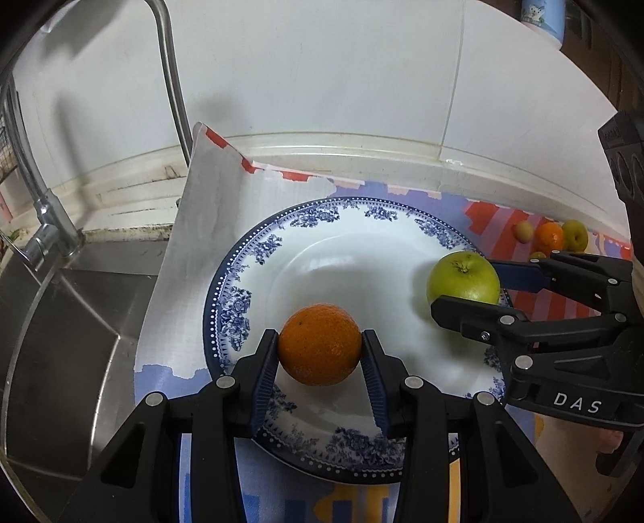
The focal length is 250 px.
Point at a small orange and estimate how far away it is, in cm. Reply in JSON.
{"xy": [320, 340], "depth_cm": 10.1}
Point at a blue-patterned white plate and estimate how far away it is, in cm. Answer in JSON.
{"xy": [365, 256], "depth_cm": 18.6}
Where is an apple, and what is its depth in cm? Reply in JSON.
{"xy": [461, 274], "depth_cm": 12.4}
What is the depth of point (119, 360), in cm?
31.4
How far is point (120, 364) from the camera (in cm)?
30.8
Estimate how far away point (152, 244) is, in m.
0.226
